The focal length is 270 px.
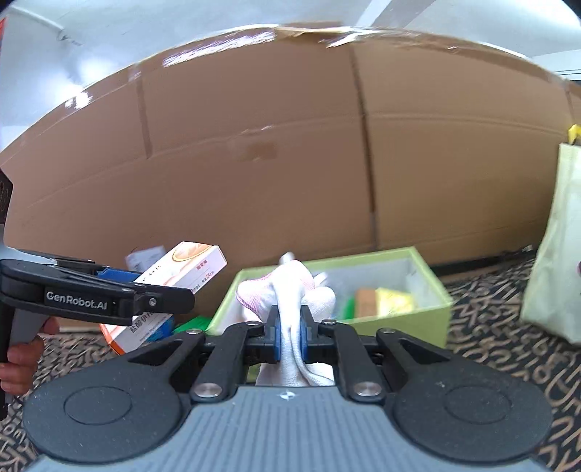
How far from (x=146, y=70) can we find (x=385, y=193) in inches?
17.22

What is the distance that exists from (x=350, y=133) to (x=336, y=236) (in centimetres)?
16.6

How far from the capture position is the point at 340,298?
0.42 m

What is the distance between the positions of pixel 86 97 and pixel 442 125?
0.62 metres

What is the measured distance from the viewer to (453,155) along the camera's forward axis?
0.39 m

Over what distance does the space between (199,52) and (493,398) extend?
1.539ft

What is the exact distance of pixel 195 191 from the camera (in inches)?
15.61

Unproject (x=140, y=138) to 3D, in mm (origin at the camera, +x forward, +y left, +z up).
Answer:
(361, 229, 170)

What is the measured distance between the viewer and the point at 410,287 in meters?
0.40

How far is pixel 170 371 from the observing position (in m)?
0.06

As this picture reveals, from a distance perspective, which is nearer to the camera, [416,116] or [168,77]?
[168,77]

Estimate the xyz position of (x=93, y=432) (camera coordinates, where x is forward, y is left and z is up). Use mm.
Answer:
(33, 38, -37)

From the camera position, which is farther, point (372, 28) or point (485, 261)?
point (485, 261)

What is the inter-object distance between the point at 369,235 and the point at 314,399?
0.41m

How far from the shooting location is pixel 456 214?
1.382 ft

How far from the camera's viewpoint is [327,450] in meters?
0.04

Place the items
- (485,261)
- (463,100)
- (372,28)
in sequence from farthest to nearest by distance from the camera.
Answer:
(485,261)
(463,100)
(372,28)

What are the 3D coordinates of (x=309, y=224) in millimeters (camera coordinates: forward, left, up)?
(425, -39, 33)

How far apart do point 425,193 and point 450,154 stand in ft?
0.29

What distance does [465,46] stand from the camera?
1.029 feet

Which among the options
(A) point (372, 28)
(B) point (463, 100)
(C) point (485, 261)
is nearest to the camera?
(A) point (372, 28)

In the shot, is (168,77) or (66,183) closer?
(168,77)

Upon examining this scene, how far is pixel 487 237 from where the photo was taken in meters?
0.44
